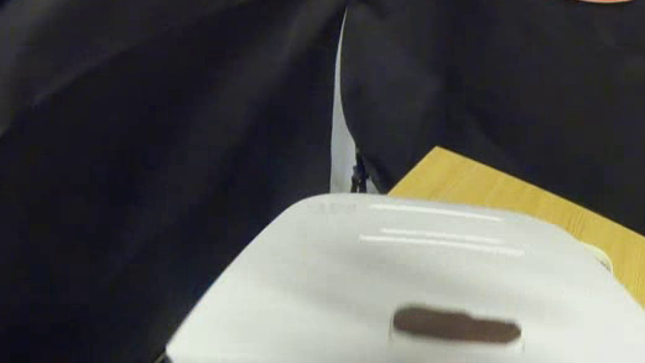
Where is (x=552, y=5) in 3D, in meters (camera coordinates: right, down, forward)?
(0.305, -0.340, 0.495)

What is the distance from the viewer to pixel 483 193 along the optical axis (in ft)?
2.06

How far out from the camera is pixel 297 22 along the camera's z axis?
77.3 cm

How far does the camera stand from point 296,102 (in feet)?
3.09

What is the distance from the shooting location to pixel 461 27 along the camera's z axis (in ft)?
2.16

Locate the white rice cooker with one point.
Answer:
(424, 348)

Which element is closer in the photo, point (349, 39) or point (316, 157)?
point (349, 39)

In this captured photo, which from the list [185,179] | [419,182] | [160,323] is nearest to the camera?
[419,182]

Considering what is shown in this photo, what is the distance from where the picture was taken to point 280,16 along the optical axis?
2.383 feet

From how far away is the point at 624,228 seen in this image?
533 mm

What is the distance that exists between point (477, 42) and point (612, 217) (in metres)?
0.45

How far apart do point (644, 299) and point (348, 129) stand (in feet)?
2.77

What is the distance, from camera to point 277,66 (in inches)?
32.24

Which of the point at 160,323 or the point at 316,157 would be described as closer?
the point at 160,323

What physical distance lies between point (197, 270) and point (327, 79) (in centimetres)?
60.8

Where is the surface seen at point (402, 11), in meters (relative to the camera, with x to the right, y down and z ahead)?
(0.122, -0.405, 0.752)

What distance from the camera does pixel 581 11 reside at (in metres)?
0.46

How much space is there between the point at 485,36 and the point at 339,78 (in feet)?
1.39
